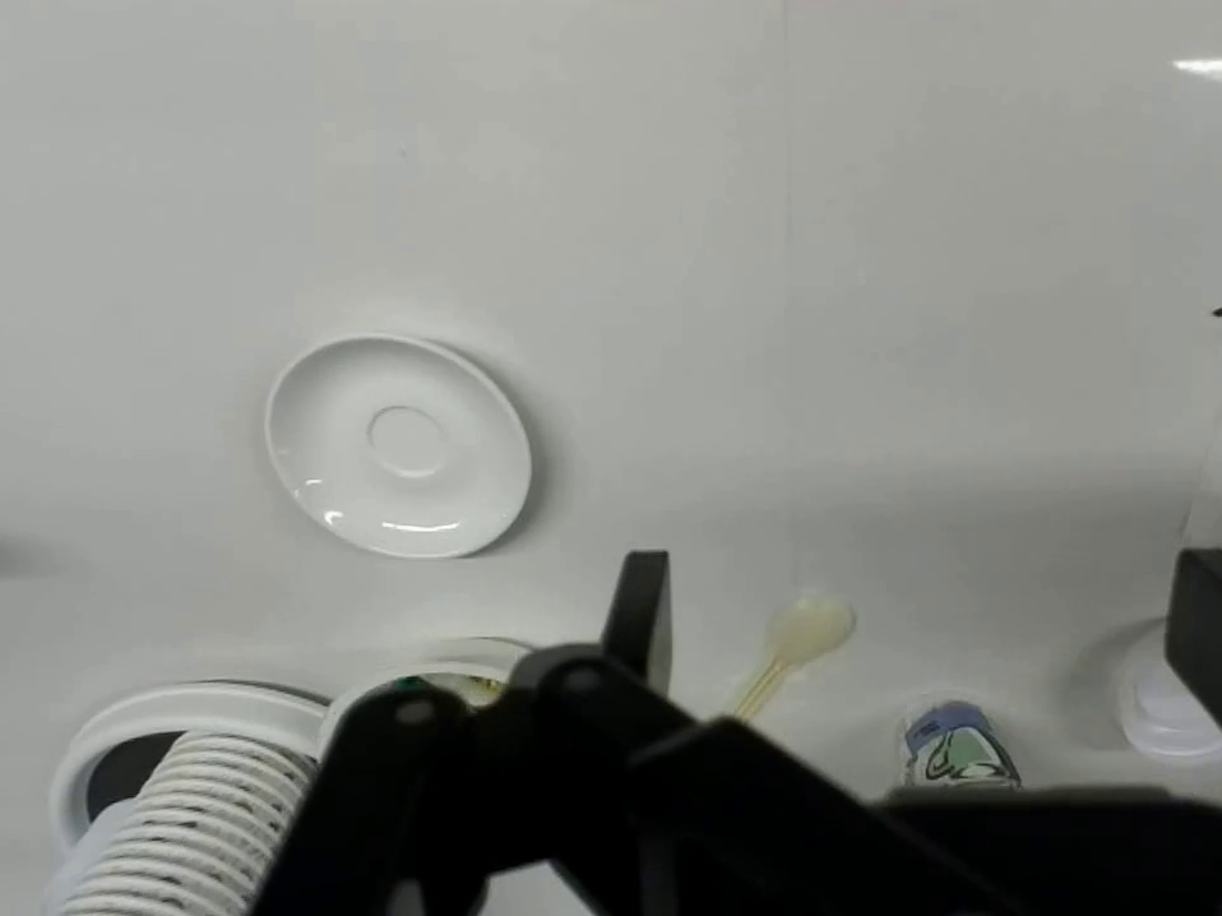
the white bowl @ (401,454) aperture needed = 11.9 centimetres
